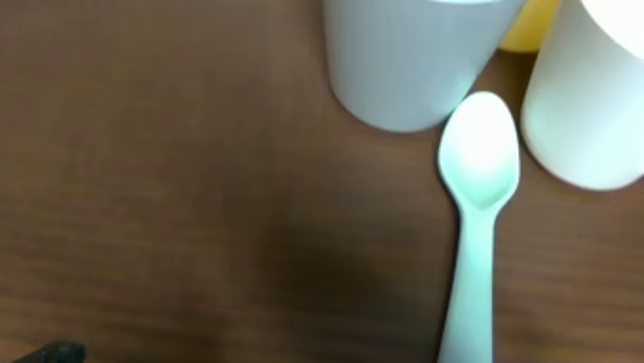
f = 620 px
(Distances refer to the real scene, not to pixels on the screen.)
The distance separating the point at (145, 232) and the point at (527, 149) is roughly 15.5 centimetres.
Of the point at (582, 59) and the point at (527, 149), the camera is closer to the point at (582, 59).
The actual distance between the point at (40, 107) and the point at (570, 132) is close to 20.2 centimetres.
The scene depth at the point at (570, 132) is 22.0 centimetres.
From the camera's viewpoint, the farther of the point at (401, 44) and the point at (519, 215) is the point at (519, 215).
